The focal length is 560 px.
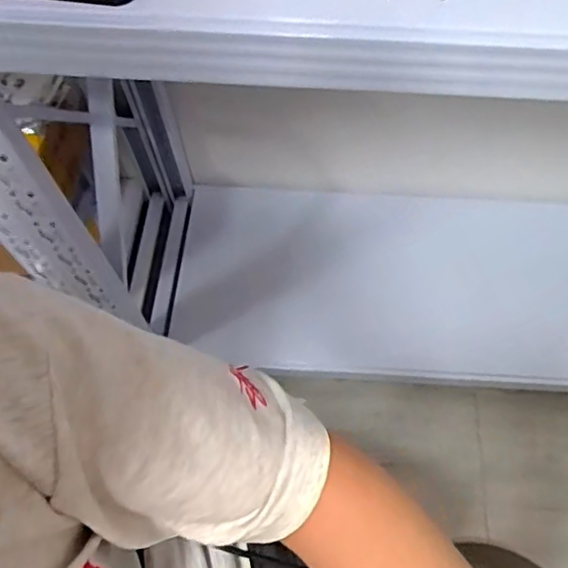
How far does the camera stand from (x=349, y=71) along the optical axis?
385 mm

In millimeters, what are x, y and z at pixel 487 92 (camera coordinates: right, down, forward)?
(151, -142, 400)

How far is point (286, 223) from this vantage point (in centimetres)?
118.8

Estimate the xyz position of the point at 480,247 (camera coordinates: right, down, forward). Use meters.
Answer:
(0.416, -0.078, 1.173)

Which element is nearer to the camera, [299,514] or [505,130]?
[299,514]

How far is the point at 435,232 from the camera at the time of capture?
3.866 ft

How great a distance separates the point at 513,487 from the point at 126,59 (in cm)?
104.7

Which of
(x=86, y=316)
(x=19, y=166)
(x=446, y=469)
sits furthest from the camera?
(x=446, y=469)

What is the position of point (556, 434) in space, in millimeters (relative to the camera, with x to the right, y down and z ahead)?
(527, 289, 1102)

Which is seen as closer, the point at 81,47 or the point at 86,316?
the point at 86,316

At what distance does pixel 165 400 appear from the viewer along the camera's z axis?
0.28 metres

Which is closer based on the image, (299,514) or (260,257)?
(299,514)

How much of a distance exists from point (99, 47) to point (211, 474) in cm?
29.1

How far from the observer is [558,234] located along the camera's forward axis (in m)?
1.16

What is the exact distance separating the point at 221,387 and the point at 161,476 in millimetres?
55

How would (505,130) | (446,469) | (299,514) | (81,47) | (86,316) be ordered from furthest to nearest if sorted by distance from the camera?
(446,469), (505,130), (81,47), (299,514), (86,316)

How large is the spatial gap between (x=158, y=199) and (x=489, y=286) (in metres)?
0.74

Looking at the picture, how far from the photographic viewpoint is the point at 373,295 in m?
1.21

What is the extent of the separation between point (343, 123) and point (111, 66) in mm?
693

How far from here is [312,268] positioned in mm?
1205

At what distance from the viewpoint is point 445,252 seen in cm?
118.3

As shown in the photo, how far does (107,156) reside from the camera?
0.85 m

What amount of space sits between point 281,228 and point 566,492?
0.74 metres
